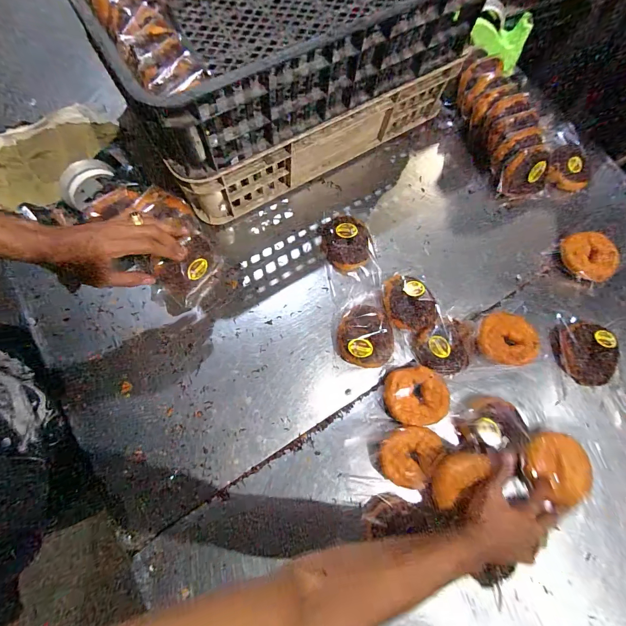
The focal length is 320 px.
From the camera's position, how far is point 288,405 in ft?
1.77

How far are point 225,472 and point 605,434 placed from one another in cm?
63.1

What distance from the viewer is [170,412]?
0.52 meters

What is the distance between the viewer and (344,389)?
552mm

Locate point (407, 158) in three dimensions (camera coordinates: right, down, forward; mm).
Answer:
(202, -328, 687)

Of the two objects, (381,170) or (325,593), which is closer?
(325,593)

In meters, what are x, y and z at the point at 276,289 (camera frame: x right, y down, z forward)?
(-0.067, -0.043, 0.591)

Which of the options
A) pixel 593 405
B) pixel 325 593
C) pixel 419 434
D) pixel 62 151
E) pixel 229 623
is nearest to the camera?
pixel 229 623

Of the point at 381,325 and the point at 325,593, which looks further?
the point at 381,325

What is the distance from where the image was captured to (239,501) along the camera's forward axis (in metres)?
0.50

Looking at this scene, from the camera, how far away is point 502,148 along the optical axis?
0.63m

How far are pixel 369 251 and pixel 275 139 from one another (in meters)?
0.24

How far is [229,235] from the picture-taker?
626mm

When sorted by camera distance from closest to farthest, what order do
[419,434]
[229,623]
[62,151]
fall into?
[229,623]
[419,434]
[62,151]

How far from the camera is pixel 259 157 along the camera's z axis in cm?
51.5

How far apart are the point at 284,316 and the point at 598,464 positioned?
576 millimetres

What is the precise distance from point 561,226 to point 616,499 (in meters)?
0.50

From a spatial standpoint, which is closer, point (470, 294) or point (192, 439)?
point (192, 439)

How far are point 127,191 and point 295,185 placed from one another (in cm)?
29.8

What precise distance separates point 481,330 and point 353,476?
327 mm

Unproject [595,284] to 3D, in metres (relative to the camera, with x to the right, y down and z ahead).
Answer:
(0.528, -0.054, 0.603)

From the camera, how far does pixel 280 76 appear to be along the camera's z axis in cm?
41.6

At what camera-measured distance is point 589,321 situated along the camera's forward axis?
579mm
